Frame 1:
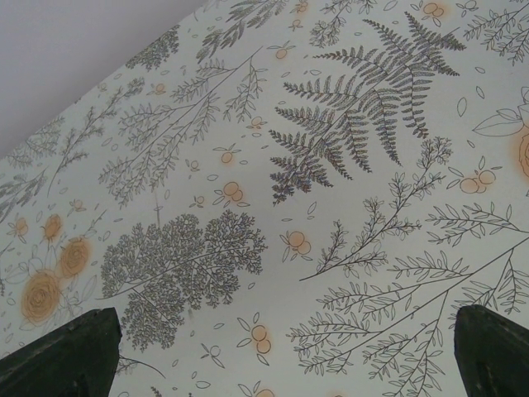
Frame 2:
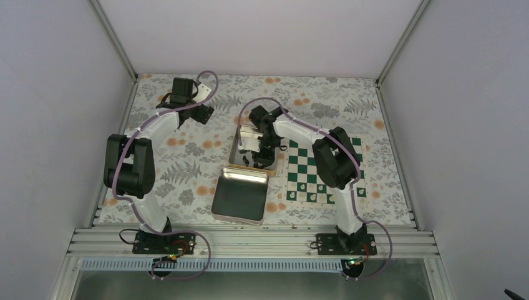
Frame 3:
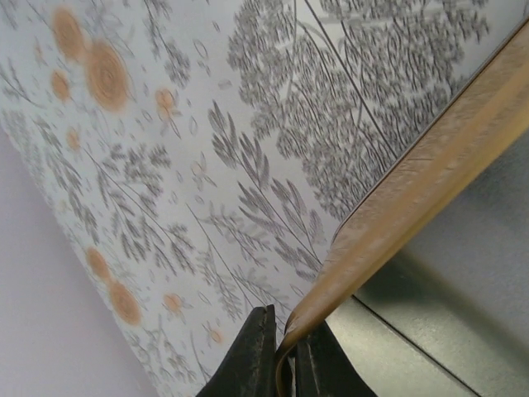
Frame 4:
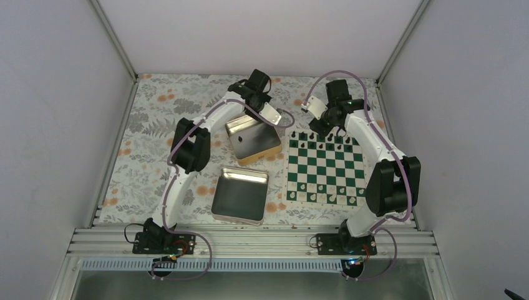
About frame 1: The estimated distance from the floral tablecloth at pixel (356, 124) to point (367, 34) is 6.9 cm.
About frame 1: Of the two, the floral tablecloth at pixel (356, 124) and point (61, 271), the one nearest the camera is the floral tablecloth at pixel (356, 124).
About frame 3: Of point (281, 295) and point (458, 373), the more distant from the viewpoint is point (281, 295).
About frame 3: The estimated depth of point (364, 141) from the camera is 14.0 cm.
